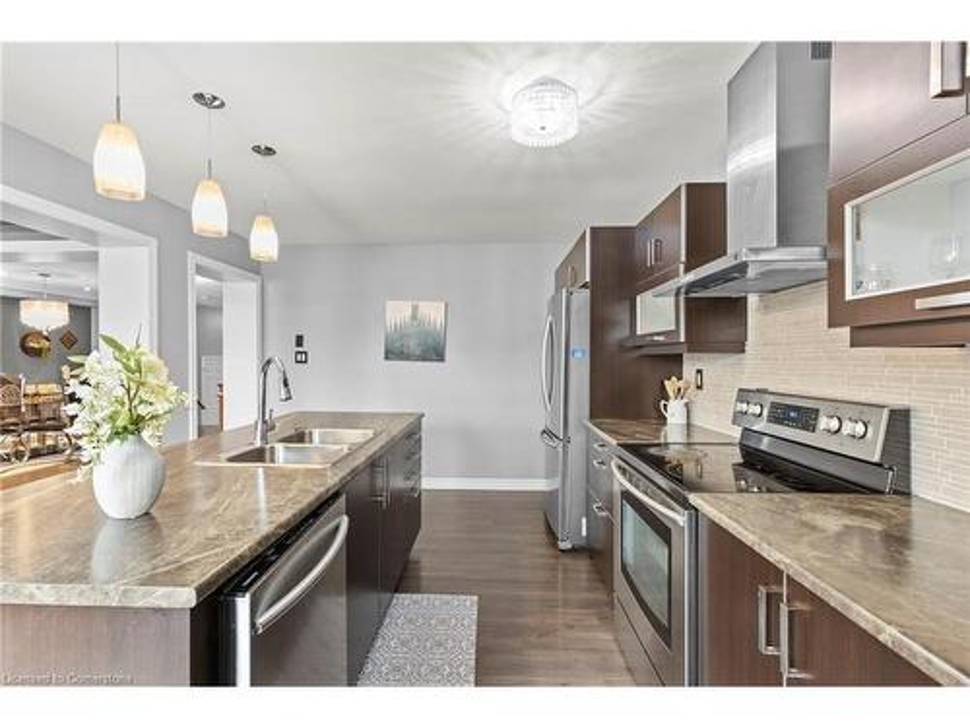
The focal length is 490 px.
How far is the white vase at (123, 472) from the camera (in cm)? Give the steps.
Edges: (129, 435), (129, 519)
Real size ≈ 18.7 cm
Size in the image = 519 − 435 = 84 px
Distance = focal length × real size ÷ size in the image = 490 × 18.7 ÷ 84 = 109.1 cm
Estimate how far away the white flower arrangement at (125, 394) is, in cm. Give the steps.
Edges: (100, 334), (100, 459)
Real size ≈ 27.5 cm
Size in the image = 459 − 334 = 125 px
Distance = focal length × real size ÷ size in the image = 490 × 27.5 ÷ 125 = 107.8 cm
